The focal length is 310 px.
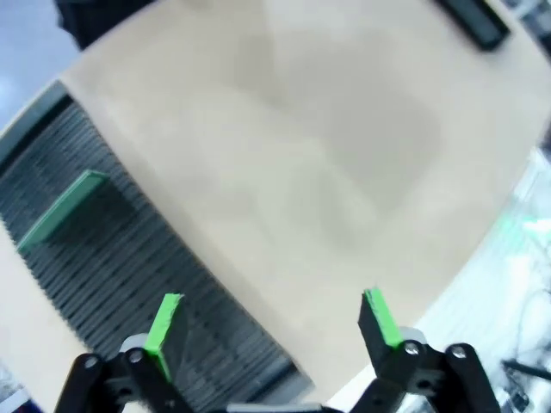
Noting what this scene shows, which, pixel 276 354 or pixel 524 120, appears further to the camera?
pixel 524 120

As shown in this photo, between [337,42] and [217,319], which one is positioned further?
[337,42]

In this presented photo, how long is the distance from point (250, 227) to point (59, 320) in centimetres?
26.5

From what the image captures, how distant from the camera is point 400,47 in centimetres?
41.1

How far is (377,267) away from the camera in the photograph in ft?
1.229

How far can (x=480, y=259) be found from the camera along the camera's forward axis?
56.6 cm

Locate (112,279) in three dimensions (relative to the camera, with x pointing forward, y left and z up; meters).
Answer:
(0.308, 0.180, -0.075)

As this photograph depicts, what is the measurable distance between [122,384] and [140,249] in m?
0.249

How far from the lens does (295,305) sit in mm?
357

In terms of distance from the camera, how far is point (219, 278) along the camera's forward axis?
34.7cm

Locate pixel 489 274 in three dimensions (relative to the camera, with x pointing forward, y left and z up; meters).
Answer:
(0.568, -0.474, -0.141)

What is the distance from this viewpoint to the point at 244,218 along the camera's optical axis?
0.358 meters

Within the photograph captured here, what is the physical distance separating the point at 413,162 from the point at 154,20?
16.46 inches

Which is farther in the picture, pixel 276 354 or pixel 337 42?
pixel 337 42

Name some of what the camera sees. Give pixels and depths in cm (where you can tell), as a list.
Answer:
- PCB (60,216)
- rack (130,268): 31.4 cm

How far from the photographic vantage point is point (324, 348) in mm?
356

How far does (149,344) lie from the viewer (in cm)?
10.0

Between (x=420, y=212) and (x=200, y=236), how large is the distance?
285 mm
